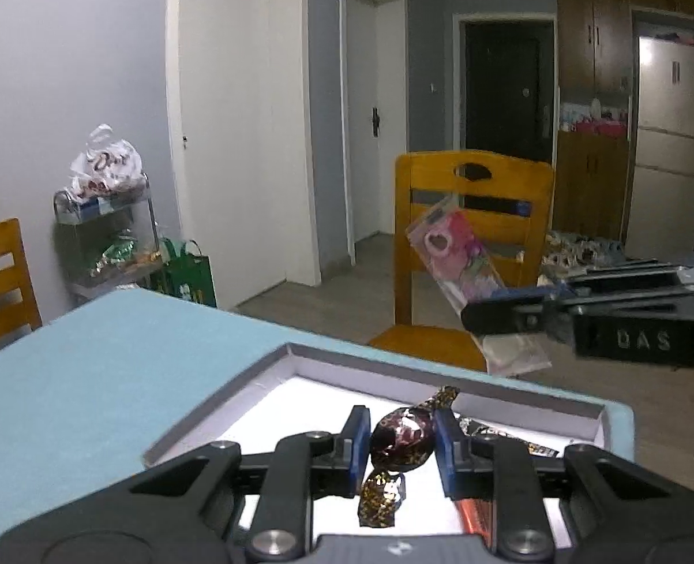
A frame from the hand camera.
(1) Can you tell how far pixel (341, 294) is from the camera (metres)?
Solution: ~2.52 m.
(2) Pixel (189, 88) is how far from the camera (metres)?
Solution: ~1.77 m.
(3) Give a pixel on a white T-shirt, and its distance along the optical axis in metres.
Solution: White T-shirt not visible.
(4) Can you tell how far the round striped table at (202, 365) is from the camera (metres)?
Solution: No round striped table in this image.
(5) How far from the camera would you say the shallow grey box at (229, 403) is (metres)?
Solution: ~0.35 m.
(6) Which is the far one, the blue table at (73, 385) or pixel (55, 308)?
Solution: Pixel (55, 308).
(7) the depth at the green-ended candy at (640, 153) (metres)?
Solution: No green-ended candy visible.
